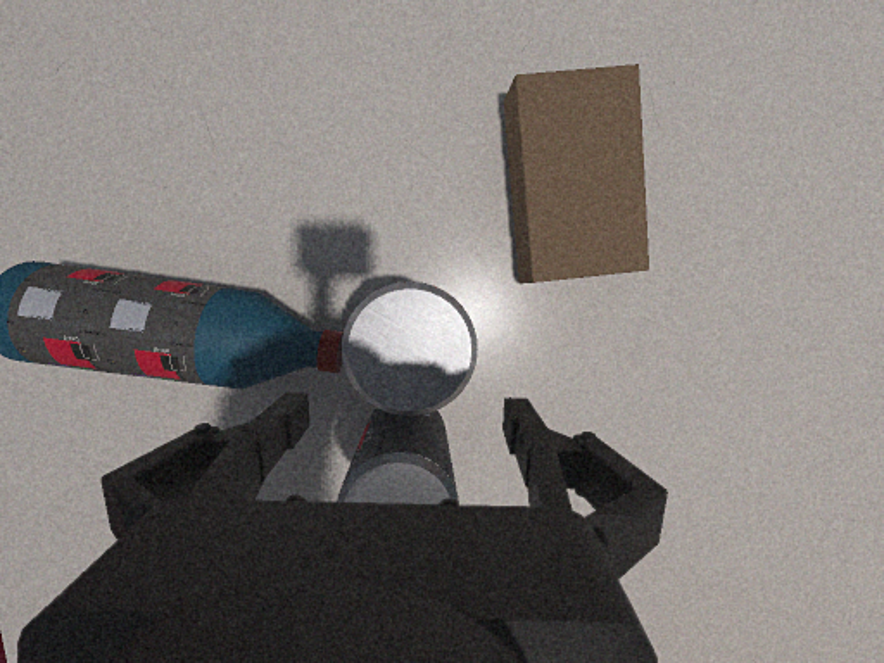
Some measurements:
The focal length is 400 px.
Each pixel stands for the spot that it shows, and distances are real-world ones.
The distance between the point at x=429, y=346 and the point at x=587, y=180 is 17 cm.
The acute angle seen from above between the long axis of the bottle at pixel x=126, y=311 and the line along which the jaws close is 7°.
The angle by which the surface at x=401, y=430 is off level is 90°.
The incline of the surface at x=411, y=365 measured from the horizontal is 0°.
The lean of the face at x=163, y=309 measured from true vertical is 59°.
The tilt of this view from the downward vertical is 7°.
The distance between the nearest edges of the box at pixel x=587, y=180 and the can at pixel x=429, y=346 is 6 cm.
